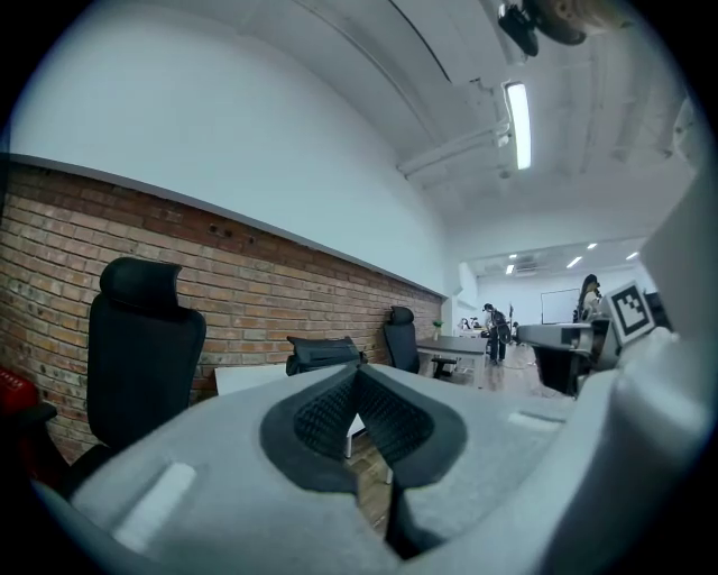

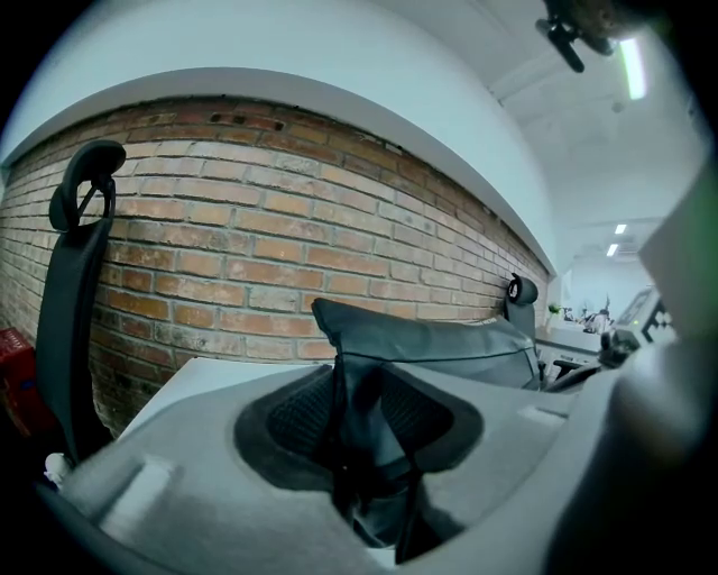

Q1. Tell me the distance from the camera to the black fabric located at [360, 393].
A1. 9.4 cm

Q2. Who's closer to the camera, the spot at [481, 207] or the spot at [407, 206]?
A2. the spot at [407, 206]

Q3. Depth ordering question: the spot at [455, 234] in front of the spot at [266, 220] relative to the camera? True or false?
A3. false

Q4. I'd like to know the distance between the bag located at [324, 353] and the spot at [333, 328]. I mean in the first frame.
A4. 48.1 cm

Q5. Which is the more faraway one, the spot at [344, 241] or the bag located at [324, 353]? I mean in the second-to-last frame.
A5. the spot at [344, 241]

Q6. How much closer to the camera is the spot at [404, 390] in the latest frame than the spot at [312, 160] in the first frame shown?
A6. 80.8 cm

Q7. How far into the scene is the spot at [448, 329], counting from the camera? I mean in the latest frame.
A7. 14.0 cm

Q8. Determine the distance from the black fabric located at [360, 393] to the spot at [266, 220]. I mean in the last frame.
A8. 40.2 cm

